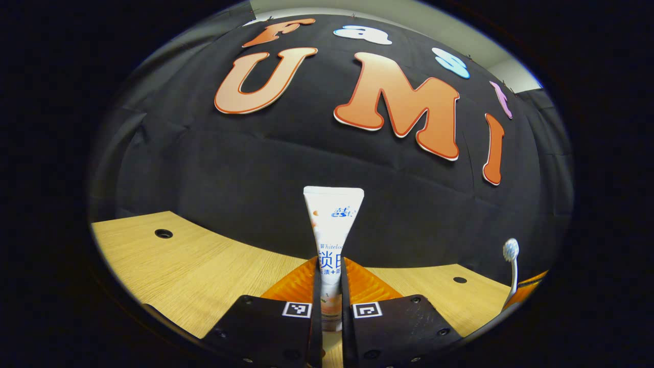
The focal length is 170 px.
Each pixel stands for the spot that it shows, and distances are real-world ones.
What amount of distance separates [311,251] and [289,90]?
0.51 m

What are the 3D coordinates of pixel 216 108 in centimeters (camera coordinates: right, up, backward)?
(-34.6, 28.4, -36.6)

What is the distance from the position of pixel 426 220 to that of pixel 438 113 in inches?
14.53

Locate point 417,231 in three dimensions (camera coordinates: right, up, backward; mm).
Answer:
(270, -148, -416)

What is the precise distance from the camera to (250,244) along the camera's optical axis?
42.3 cm

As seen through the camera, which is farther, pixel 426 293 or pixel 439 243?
pixel 439 243

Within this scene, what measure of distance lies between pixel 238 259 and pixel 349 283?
38.1 centimetres

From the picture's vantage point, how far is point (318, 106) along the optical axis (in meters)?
0.36

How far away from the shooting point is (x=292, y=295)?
0.225ft

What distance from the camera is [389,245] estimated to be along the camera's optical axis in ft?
1.39

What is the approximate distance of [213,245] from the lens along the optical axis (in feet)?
1.17

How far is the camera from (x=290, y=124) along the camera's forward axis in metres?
0.37

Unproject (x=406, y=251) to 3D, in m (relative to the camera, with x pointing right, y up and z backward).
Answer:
(0.245, -0.223, -0.425)

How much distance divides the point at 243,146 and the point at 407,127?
0.43m

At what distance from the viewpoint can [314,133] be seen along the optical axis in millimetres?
374

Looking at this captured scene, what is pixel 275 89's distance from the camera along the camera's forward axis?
13.87 inches

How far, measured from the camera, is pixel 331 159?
0.39 m

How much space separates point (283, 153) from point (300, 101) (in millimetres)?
159

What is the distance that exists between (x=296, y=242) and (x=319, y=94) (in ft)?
1.48
